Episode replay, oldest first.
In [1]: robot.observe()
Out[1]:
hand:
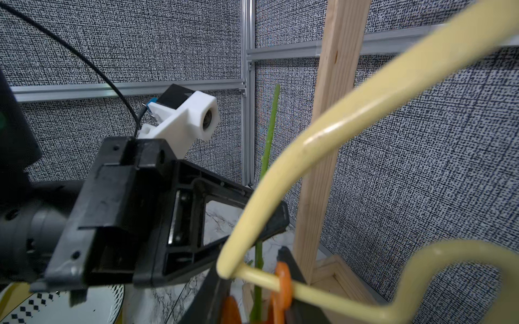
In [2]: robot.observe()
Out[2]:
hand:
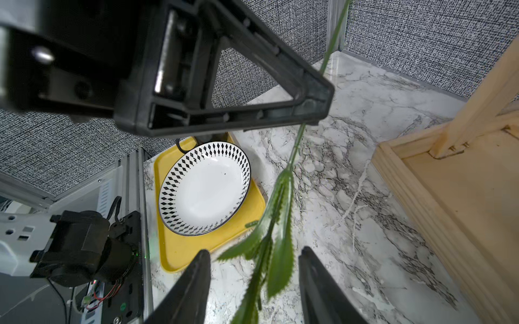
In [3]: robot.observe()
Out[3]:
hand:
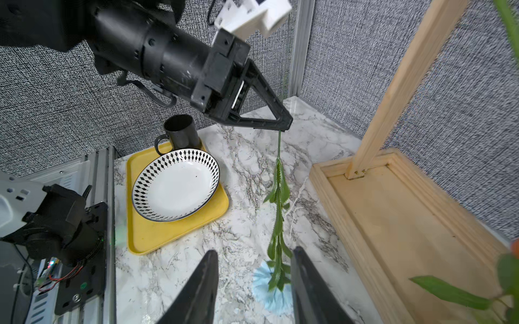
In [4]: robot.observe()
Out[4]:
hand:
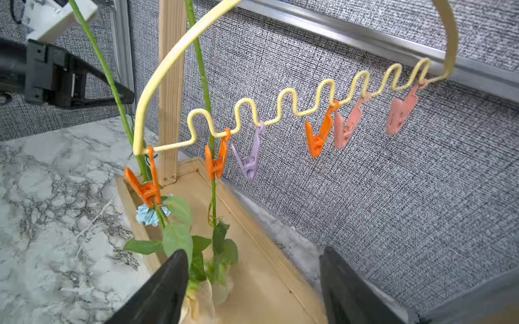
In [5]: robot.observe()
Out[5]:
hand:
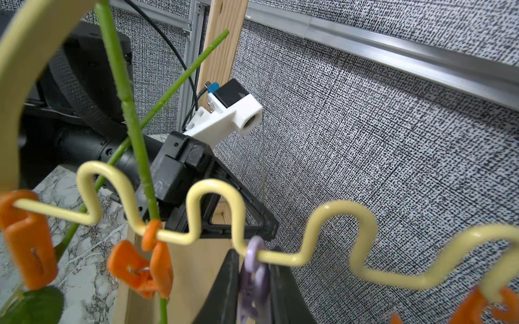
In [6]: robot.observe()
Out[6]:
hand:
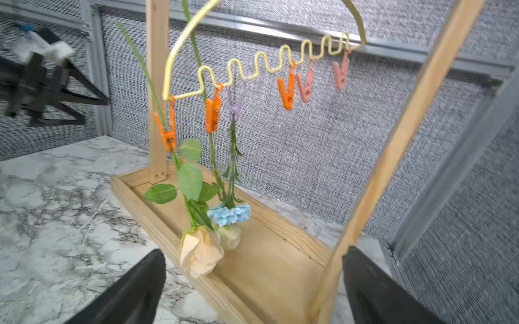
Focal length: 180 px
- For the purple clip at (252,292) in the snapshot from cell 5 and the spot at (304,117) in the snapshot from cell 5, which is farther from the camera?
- The spot at (304,117) in the snapshot from cell 5
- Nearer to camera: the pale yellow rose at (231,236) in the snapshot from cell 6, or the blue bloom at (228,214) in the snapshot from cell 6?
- The blue bloom
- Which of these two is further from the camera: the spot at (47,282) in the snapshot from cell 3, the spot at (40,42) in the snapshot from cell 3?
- The spot at (47,282) in the snapshot from cell 3
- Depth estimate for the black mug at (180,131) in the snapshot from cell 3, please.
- 49.7 centimeters
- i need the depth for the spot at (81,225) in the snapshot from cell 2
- 27.0 centimeters
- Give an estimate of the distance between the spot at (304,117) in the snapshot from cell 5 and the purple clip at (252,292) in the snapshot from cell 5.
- 34.8 centimeters
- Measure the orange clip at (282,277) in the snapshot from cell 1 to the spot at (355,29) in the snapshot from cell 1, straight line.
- 24.7 centimeters
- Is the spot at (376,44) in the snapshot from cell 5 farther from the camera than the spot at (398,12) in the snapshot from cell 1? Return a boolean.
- False
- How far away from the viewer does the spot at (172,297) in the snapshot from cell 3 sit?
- 32.4 centimeters
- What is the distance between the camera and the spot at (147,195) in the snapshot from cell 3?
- 45.1 centimeters
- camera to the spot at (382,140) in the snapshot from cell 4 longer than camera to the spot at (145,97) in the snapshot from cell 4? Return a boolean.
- True
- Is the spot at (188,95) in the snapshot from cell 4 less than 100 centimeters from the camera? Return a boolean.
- True
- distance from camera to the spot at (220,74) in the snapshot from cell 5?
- 29.0 centimeters
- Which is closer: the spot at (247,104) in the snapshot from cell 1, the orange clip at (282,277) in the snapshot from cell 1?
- The orange clip at (282,277) in the snapshot from cell 1
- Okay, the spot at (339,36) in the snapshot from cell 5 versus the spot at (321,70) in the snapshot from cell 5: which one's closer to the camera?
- The spot at (339,36) in the snapshot from cell 5
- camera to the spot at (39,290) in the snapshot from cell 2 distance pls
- 37.5 centimeters
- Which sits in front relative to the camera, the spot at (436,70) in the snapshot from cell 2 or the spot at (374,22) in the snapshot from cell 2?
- The spot at (436,70) in the snapshot from cell 2
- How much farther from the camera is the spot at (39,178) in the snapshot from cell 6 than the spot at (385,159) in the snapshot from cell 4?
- 14.0 centimeters
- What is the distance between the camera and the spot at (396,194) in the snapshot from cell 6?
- 49.5 centimeters
